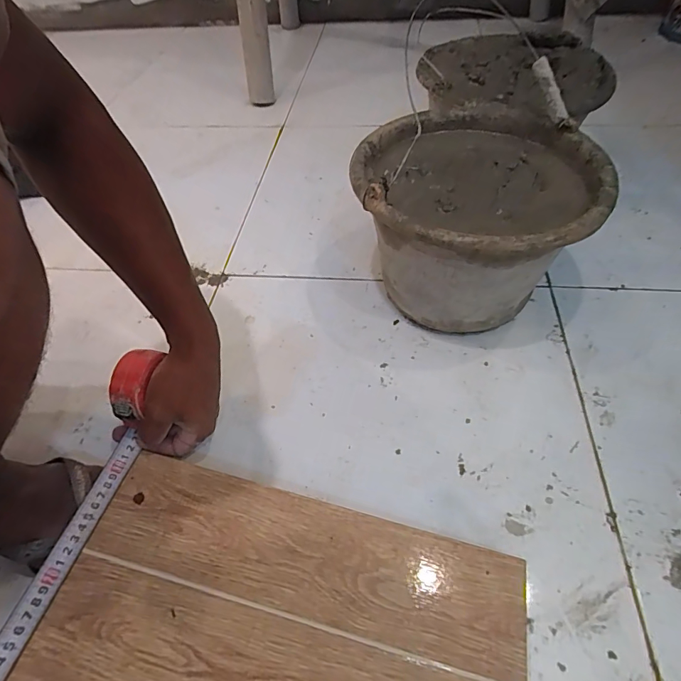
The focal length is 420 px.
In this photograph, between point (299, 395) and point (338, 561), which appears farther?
point (299, 395)

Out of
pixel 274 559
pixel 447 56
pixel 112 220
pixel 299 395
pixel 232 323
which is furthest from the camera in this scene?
pixel 447 56

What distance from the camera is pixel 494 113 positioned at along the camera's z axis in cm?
54.0

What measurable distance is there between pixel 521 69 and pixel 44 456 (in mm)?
836

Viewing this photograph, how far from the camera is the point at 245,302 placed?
618 mm

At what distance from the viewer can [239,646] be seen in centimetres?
33.6

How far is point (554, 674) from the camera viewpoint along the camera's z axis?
34.0 centimetres

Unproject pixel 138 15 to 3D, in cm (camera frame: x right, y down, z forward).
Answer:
(-70.1, -112.7, 144.2)

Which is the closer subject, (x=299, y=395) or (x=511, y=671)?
(x=511, y=671)

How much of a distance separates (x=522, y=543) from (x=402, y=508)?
0.116 meters

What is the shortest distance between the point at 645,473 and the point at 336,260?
0.477m

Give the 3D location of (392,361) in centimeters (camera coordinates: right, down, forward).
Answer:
(6.7, 2.7, 53.6)

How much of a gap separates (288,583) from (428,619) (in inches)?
4.81

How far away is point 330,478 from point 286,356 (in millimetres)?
177

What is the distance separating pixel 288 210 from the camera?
764mm

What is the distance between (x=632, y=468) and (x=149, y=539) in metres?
0.487

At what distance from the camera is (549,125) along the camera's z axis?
0.519m

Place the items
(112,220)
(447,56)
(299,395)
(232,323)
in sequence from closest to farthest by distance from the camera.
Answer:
(112,220)
(299,395)
(232,323)
(447,56)

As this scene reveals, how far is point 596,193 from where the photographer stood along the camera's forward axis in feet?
1.405

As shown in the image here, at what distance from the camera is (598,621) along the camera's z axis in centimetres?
35.9

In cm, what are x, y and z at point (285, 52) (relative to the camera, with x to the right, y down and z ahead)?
(-16.7, -87.3, 126.3)

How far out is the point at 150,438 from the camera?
40.6 centimetres

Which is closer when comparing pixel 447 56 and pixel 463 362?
pixel 463 362
